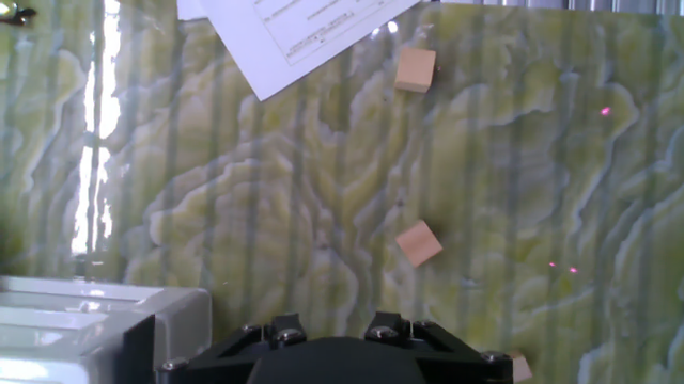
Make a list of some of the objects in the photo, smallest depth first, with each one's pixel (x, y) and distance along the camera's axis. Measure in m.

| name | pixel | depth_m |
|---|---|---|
| wooden cube | [418, 243] | 0.412 |
| wooden cube | [416, 66] | 0.414 |
| white paper sheet | [275, 44] | 0.448 |

